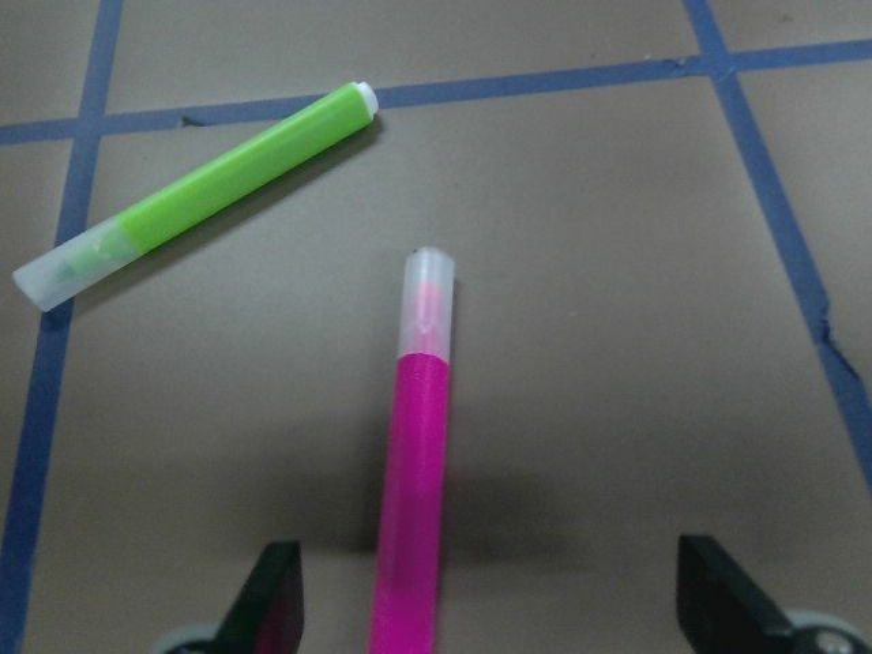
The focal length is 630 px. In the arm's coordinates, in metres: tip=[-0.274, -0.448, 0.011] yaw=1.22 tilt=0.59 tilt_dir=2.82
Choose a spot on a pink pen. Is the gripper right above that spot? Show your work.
Pink pen: at (406, 568)
Spot straight below the gripper: (484, 561)
Gap right in the image ≈ -0.020 m
Gap up in the image ≈ -0.003 m
Image right, in the arm's axes = (cos(yaw), sin(yaw)) = (cos(1.22), sin(1.22)) = (0.344, 0.939)
Image up, in the arm's axes = (-sin(yaw), cos(yaw)) = (-0.939, 0.344)
Move = gap right * image right + gap up * image up = -0.020 * (0.344, 0.939) + (-0.003) * (-0.939, 0.344) = (-0.004, -0.020) m
Goal = tip + move = (-0.274, -0.448) + (-0.004, -0.020) = (-0.278, -0.468) m
Distance to move = sqrt((-0.004)^2 + (-0.020)^2) = 0.02040 m
Lined up (within 0.02 m)? 0.02040 >= 0.02, so no
